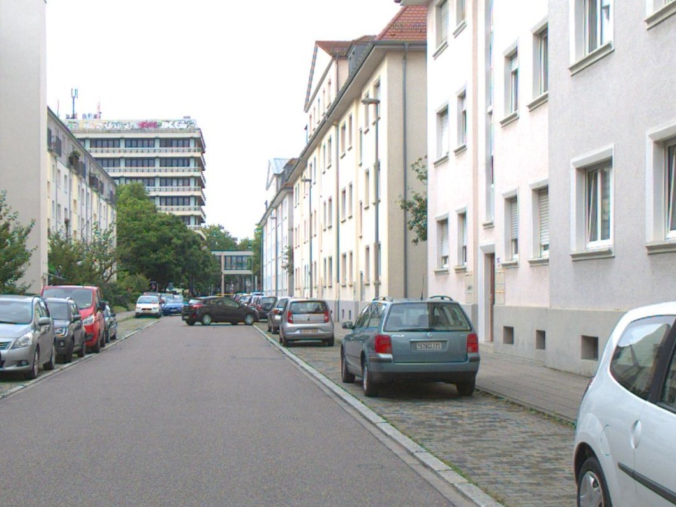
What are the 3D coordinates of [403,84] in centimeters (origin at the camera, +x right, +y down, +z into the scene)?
(240, -599, 3901)

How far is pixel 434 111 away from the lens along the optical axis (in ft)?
104

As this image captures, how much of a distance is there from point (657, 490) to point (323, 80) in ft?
178

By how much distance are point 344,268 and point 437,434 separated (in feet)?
135

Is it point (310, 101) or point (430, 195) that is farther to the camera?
point (310, 101)

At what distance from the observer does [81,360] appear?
26.9m

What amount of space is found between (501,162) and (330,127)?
104 ft

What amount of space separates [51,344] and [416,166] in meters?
19.6

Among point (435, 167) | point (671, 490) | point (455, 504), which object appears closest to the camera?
point (671, 490)

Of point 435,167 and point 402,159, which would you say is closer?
point 435,167

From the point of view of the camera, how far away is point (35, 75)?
170ft

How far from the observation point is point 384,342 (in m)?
15.4

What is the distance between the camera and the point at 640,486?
575 cm

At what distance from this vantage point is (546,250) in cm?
2193

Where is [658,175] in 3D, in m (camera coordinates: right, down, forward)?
(4.57, -1.06, 15.31)

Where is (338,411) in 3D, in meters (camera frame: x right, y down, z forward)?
(0.00, 2.05, 14.00)

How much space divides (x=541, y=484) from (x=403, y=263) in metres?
30.3

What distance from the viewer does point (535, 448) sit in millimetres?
10546

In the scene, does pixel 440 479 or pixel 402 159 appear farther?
pixel 402 159

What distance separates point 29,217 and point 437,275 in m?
27.6

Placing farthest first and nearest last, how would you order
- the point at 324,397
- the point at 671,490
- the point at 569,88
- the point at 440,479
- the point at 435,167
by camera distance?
the point at 435,167 > the point at 569,88 > the point at 324,397 > the point at 440,479 > the point at 671,490

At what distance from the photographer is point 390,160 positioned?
38.9 meters

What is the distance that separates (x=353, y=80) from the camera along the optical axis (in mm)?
44381
